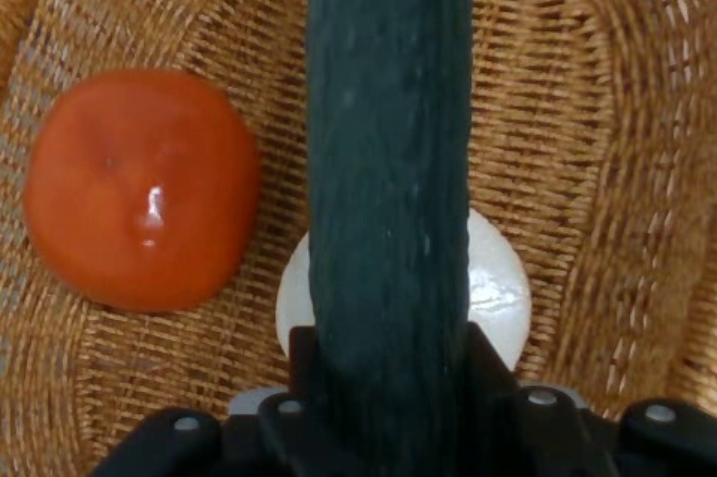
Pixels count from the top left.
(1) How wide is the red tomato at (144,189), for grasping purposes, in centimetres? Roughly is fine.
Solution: 8 cm
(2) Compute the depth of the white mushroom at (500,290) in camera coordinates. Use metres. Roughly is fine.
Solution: 0.28 m
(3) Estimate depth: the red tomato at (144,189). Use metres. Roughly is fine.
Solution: 0.30 m
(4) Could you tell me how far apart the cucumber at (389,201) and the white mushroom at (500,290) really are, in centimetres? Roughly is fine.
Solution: 13 cm
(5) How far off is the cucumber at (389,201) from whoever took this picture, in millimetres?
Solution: 158 mm
